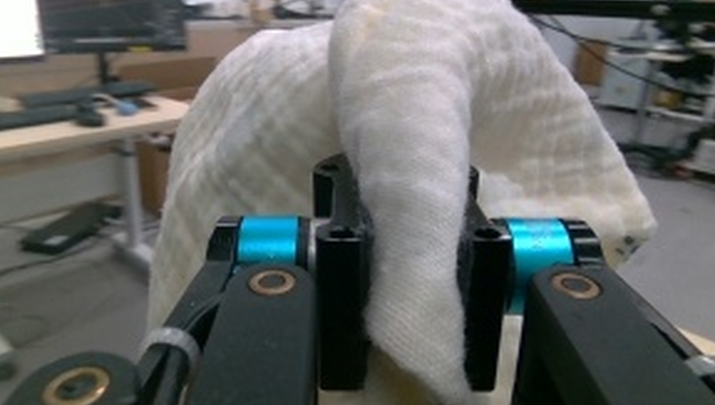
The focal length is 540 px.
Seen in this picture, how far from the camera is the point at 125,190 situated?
6.297ft

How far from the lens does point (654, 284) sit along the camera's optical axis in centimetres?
209.1

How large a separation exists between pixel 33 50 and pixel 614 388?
5.906 ft

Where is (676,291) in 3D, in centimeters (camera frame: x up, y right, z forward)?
(-32.8, 117.7, 204.4)

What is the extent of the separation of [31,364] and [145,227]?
903mm

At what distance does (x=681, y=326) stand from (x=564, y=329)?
208.5 centimetres

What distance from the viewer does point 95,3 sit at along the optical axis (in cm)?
163.8

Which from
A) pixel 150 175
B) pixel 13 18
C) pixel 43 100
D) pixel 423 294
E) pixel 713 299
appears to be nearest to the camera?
pixel 423 294

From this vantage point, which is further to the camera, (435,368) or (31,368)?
(31,368)

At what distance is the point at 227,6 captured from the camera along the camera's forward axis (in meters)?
2.991

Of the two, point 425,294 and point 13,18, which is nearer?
point 425,294

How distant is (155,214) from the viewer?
2.466 meters

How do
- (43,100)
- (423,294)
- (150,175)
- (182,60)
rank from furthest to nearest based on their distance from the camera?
1. (182,60)
2. (150,175)
3. (43,100)
4. (423,294)

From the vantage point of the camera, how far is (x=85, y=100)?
1.620m

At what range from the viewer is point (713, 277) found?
85.29 inches

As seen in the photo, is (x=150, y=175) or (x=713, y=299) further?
(x=150, y=175)

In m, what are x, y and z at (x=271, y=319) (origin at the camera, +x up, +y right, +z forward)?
(-0.014, -0.011, 0.066)

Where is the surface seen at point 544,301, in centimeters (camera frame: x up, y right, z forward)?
(-1.3, 2.4, 7.1)

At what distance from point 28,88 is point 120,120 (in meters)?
0.811

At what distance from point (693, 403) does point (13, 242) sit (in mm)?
2536

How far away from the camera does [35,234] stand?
6.980 ft

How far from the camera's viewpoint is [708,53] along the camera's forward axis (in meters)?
3.803

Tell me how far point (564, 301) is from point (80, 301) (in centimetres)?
198.8
